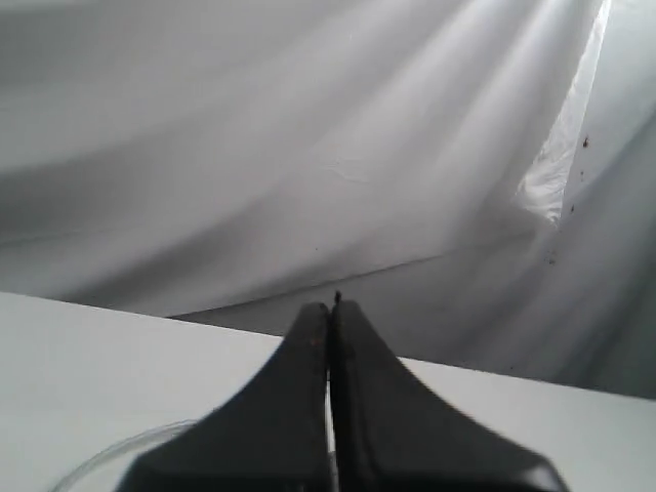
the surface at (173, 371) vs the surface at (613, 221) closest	The surface at (173, 371).
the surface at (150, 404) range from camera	18.6 inches.
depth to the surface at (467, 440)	2.5 inches.
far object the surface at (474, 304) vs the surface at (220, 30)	The surface at (474, 304).
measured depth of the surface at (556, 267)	40.0 inches.
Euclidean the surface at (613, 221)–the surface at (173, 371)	35.2 inches.
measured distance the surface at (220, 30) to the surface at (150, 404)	21.0 inches.
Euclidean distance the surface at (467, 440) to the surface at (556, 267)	41.5 inches.
